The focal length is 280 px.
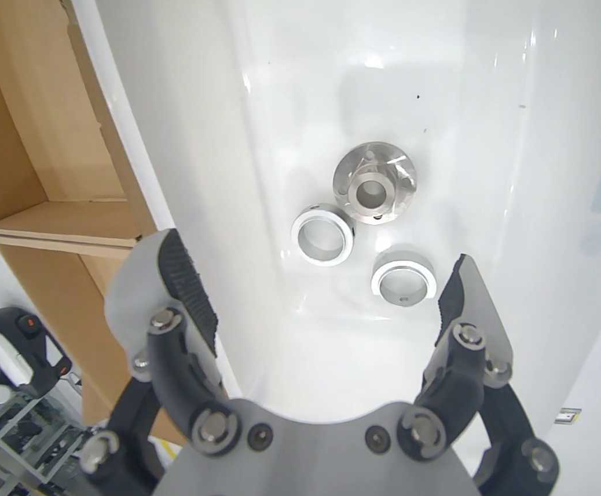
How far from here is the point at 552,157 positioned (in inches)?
5.85

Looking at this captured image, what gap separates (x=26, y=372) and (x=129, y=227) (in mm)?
2668

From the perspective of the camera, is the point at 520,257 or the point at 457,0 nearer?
the point at 457,0

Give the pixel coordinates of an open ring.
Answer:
[322, 236]

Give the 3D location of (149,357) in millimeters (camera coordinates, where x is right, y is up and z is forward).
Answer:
(-39, -28, 73)

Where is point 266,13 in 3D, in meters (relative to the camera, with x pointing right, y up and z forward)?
(-0.021, 0.141, 0.160)

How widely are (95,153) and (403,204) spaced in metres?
0.274

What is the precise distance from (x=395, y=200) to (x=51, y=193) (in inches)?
14.13

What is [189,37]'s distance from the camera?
0.180 metres

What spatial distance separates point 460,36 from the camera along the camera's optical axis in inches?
5.38

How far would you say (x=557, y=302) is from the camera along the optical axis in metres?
0.190

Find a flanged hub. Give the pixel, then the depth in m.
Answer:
(374, 189), 0.170 m

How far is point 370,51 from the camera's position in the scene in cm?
15.3

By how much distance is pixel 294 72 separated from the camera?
17.1 cm

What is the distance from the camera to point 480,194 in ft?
0.565

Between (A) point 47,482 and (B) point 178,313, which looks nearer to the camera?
(B) point 178,313

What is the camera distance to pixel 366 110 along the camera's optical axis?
0.170 meters

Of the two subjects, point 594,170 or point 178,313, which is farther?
point 594,170

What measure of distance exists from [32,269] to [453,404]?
1.361ft
